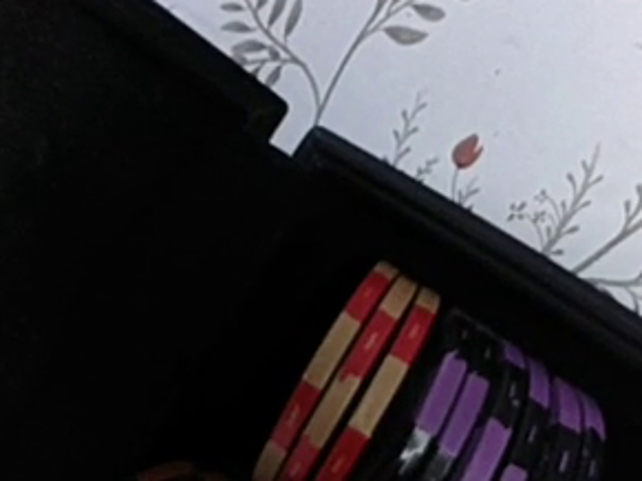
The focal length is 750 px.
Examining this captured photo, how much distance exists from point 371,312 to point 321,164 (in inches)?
1.13

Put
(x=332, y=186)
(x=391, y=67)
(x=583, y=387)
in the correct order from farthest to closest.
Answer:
(x=391, y=67), (x=332, y=186), (x=583, y=387)

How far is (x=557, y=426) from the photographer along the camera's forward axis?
0.086 m

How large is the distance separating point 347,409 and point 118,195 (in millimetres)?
55

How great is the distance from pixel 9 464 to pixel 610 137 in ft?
0.403

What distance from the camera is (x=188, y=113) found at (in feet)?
0.393

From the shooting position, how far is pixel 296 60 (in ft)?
0.549

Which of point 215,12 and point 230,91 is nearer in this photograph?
point 230,91

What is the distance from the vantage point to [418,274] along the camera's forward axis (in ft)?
0.356

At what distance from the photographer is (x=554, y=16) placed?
0.142m

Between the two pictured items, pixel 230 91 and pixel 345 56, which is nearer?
pixel 230 91

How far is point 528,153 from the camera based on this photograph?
5.37 inches

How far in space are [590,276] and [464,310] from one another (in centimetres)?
3.4

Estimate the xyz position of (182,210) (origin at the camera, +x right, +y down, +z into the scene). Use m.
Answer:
(-0.022, -0.005, 0.120)

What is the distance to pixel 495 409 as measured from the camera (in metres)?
0.088

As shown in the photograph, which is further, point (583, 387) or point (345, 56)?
point (345, 56)

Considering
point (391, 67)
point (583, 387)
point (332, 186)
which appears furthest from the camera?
point (391, 67)

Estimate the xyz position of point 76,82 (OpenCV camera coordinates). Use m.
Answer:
(-0.039, -0.025, 0.114)

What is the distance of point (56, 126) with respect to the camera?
0.115 meters

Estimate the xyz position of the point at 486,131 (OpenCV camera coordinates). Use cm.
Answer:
(3.1, -2.1, 14.2)

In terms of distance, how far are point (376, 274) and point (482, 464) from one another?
0.103ft

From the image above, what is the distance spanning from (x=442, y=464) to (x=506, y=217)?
6.1 cm

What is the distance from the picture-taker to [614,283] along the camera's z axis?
0.123m
